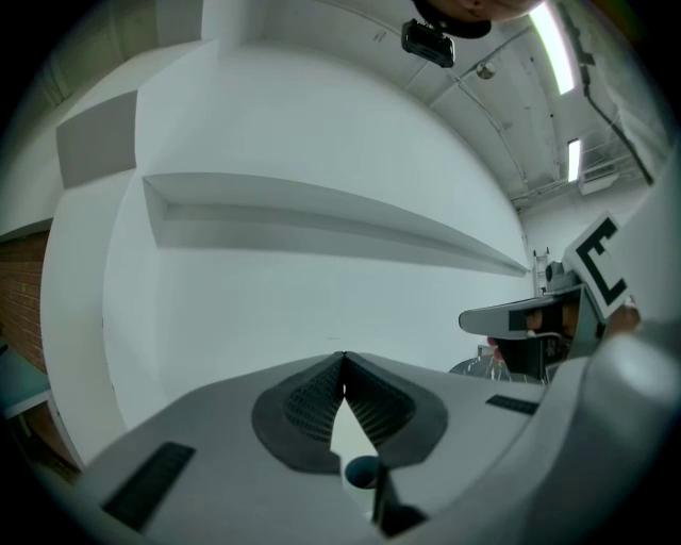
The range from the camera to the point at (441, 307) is 78.2cm.
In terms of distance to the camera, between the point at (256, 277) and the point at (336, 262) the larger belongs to the point at (336, 262).
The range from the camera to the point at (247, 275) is 43.5cm.
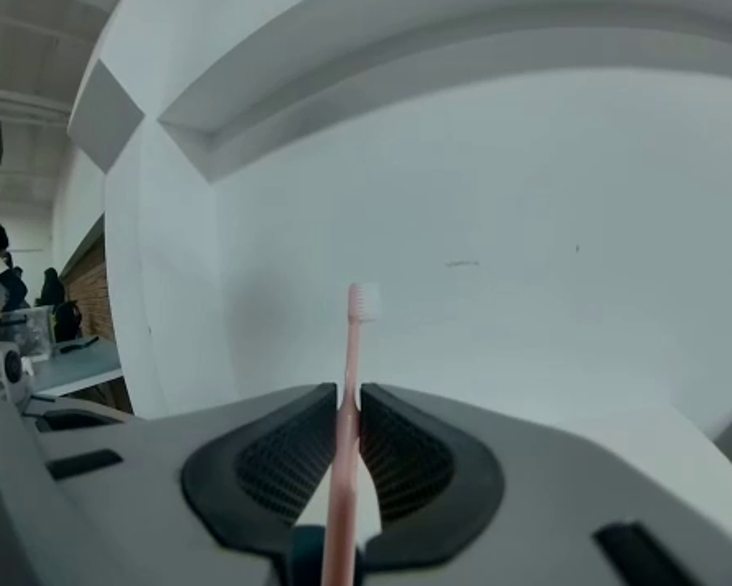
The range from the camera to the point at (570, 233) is 29.8cm.
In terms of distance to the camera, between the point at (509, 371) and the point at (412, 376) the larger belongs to the point at (412, 376).
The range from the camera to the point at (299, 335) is 50.6cm.
